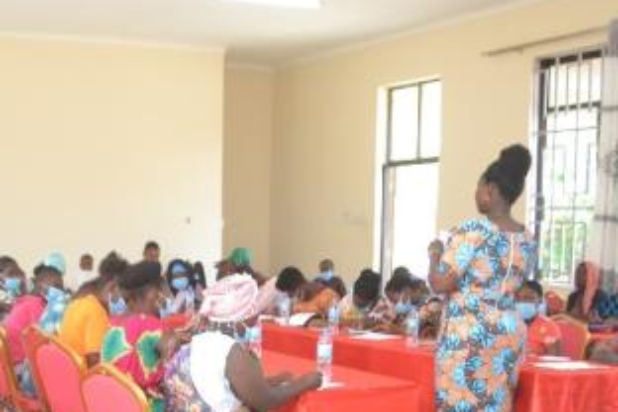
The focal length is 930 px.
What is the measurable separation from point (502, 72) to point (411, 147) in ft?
5.80

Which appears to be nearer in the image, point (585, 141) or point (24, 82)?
point (585, 141)

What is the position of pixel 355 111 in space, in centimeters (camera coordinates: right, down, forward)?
(52, -107, 1100)

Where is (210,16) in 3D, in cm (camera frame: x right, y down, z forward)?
(-98, -186, 937)

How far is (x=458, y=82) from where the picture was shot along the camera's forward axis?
9.48 metres

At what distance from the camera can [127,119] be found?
10.6 meters

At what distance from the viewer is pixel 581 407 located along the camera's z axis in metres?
4.14

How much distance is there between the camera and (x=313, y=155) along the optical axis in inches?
463

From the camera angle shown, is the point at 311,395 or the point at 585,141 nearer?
the point at 311,395

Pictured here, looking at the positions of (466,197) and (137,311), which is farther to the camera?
(466,197)

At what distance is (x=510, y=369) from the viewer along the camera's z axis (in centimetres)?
385

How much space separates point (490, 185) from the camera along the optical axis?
3865 millimetres

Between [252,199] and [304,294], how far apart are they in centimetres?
547

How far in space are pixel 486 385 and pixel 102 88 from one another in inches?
298

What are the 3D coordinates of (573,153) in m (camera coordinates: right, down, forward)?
(2.28, -0.44, 8.52)

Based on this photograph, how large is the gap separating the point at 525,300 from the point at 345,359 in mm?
1267

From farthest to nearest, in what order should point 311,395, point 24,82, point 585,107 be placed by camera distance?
point 24,82
point 585,107
point 311,395

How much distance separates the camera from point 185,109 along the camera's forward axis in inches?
429

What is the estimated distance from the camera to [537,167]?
28.9 ft

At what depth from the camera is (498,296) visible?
12.5ft

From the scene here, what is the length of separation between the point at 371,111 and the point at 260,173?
232cm

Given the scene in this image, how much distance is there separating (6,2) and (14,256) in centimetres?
280

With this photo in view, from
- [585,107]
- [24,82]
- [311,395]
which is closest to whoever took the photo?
[311,395]
